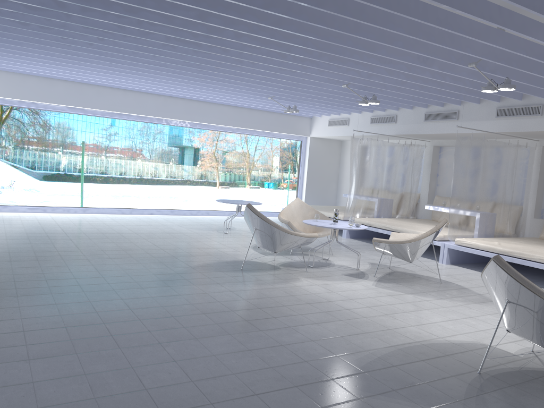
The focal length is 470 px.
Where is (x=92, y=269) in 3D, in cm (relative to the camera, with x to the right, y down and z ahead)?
(-183, 67, 480)

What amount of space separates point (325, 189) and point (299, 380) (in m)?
9.37

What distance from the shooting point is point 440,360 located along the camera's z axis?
312 centimetres

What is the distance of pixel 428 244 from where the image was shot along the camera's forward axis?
17.9 ft

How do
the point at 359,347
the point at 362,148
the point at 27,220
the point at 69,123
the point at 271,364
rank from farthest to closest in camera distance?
the point at 69,123
the point at 362,148
the point at 27,220
the point at 359,347
the point at 271,364

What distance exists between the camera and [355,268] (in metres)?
5.98

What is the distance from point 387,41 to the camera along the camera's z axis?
14.9 feet

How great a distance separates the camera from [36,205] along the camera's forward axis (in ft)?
33.3

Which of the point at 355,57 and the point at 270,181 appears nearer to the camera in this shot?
the point at 355,57

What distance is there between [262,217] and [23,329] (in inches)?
107

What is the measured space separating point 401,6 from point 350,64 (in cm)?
200

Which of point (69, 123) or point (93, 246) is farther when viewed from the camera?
point (69, 123)

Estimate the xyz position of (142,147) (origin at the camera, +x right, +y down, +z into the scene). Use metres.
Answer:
(-3.08, -1.34, 11.16)

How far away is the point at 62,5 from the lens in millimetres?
4332

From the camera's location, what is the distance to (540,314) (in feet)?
9.10

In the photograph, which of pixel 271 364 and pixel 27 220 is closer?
pixel 271 364

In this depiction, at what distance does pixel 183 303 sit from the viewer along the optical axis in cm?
392

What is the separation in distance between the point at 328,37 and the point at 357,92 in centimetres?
305

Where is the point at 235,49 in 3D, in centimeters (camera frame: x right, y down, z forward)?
(-41, -172, 526)

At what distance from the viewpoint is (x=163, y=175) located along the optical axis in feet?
37.7

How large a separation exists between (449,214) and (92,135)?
307 inches

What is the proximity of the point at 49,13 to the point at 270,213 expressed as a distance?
7307 mm

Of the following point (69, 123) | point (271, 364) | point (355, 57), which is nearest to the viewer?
point (271, 364)
